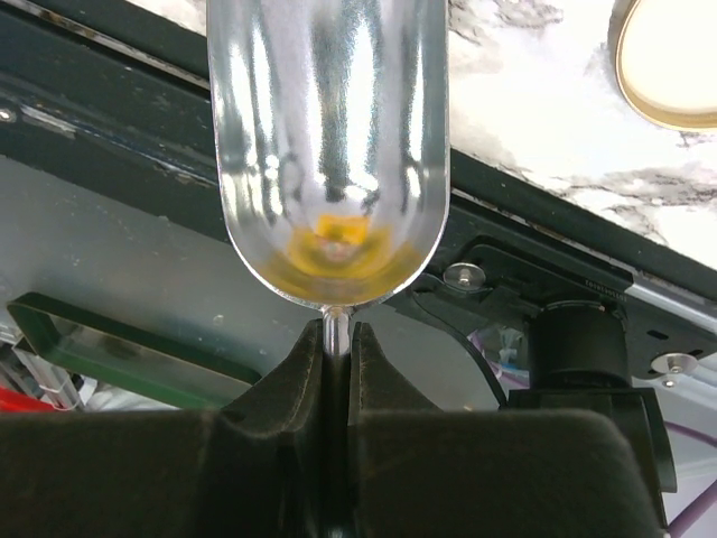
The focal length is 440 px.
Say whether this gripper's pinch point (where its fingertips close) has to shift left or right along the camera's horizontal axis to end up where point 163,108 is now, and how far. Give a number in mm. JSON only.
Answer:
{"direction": "left", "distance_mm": 117}

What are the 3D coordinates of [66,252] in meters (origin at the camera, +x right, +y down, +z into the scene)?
(-0.288, -0.018, 0.425)

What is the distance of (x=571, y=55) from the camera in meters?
0.194

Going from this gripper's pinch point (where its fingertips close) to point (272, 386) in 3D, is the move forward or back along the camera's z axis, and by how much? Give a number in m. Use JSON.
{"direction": "back", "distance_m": 0.061}

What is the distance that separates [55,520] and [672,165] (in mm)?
274

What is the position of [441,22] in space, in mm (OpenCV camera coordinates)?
(19, -60, 105)

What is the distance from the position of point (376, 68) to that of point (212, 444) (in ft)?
0.310

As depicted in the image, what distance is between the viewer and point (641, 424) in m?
0.217

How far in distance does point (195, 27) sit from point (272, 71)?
0.509 ft

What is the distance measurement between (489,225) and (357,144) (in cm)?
19.5

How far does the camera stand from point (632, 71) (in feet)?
0.632

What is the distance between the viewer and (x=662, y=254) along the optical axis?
274 mm

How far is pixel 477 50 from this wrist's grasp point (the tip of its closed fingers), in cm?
14.6

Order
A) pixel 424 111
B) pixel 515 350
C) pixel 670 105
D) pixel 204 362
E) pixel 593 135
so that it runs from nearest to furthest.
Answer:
pixel 424 111 < pixel 670 105 < pixel 593 135 < pixel 515 350 < pixel 204 362

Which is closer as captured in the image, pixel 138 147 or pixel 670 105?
pixel 670 105

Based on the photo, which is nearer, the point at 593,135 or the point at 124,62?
the point at 593,135

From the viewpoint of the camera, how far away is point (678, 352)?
32.9 cm

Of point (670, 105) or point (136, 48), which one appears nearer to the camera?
point (670, 105)

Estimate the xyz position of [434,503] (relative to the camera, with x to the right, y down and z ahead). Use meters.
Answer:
(0.005, 0.016, 0.030)

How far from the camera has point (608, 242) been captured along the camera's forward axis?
0.280 metres

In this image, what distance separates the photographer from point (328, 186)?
11.1 cm

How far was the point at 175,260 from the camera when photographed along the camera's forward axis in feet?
1.283

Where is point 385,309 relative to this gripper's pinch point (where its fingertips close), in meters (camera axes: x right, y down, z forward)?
(0.027, 0.013, 0.227)

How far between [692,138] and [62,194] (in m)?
0.428

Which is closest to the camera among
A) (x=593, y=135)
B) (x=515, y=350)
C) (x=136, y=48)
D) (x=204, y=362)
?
(x=593, y=135)

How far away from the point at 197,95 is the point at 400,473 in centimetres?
27.4

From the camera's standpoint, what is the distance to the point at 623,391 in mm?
235
